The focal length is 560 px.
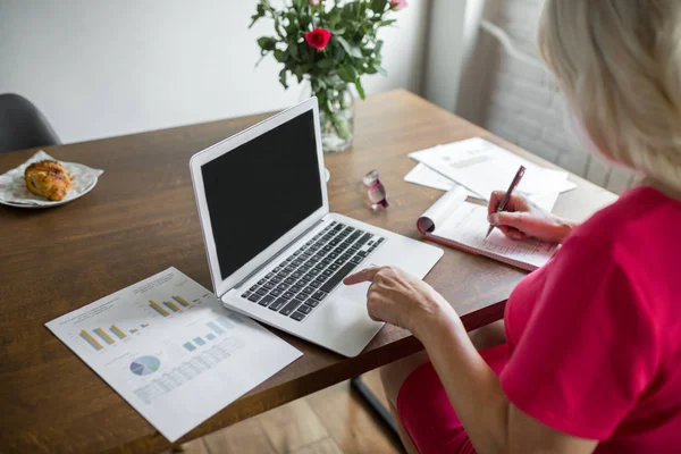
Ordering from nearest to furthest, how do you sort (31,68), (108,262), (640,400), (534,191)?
(640,400)
(108,262)
(534,191)
(31,68)

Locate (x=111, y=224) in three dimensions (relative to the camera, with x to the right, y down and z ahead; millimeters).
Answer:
(-508, -6, 1243)

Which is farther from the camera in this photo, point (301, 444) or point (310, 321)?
point (301, 444)

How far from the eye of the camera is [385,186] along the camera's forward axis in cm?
141

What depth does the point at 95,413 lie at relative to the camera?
0.78 metres

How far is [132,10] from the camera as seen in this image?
2242mm

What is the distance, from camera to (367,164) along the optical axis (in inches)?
60.3

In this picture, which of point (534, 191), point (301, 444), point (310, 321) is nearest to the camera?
point (310, 321)

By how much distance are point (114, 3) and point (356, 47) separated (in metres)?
1.33

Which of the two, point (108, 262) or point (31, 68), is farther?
point (31, 68)

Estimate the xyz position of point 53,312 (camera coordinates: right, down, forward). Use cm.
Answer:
(-50, 15, 97)

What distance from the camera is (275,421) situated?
69.5 inches

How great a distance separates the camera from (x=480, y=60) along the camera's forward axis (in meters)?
2.77

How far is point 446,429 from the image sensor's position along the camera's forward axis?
3.32ft

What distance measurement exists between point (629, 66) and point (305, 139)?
65 cm

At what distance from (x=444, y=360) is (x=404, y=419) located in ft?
1.02

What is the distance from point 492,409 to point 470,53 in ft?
7.55

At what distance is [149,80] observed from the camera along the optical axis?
2406mm

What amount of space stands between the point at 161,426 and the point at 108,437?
0.07 m

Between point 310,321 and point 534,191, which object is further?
point 534,191

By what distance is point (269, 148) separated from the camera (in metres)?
1.07

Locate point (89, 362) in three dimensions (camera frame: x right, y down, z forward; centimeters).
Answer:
(-39, 21, 86)

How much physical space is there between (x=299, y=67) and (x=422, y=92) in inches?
71.9
